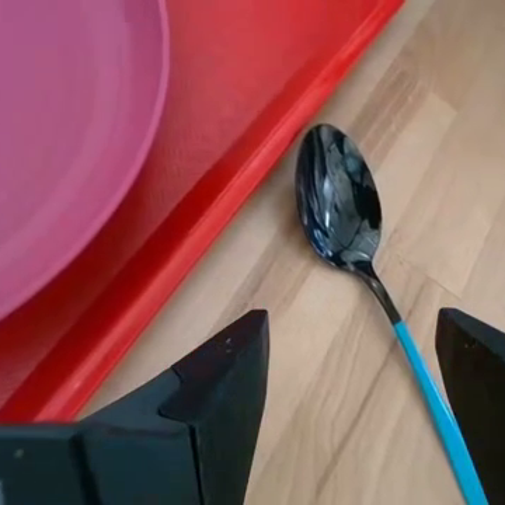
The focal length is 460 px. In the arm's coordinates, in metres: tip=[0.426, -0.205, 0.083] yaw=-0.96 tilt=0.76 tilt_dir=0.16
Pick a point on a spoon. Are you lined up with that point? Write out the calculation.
Spoon: at (340, 212)
Where the gripper would land if it went straight down: (257, 363)
Error right in the picture: about 0.027 m
Error up in the picture: about 0.062 m
Picture right, in the arm's axes = (cos(yaw), sin(yaw)) = (cos(-0.96), sin(-0.96)) = (0.574, -0.819)
Picture up, in the arm's axes = (-sin(yaw), cos(yaw)) = (0.819, 0.574)
Move = error right * picture right + error up * picture up = 0.027 * (0.574, -0.819) + 0.062 * (0.819, 0.574) = (0.066, 0.013) m
Target = tip + move = (0.426, -0.205) + (0.066, 0.013) = (0.492, -0.192) m
Distance to move = sqrt(0.066^2 + 0.013^2) = 0.067 m
Lined up (within 0.02 m)? 0.067 >= 0.02, so no
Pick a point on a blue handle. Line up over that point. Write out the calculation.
Blue handle: at (465, 479)
Where the gripper would land if it went straight down: (257, 363)
Error right in the picture: about 0.094 m
Error up in the picture: about -0.046 m
Picture right, in the arm's axes = (cos(yaw), sin(yaw)) = (cos(-0.96), sin(-0.96)) = (0.574, -0.819)
Picture up, in the arm's axes = (-sin(yaw), cos(yaw)) = (0.819, 0.574)
Move = error right * picture right + error up * picture up = 0.094 * (0.574, -0.819) + (-0.046) * (0.819, 0.574) = (0.016, -0.103) m
Target = tip + move = (0.426, -0.205) + (0.016, -0.103) = (0.442, -0.308) m
Distance to move = sqrt(0.016^2 + (-0.103)^2) = 0.104 m
Lined up already (within 0.02 m)? 0.104 >= 0.02, so no
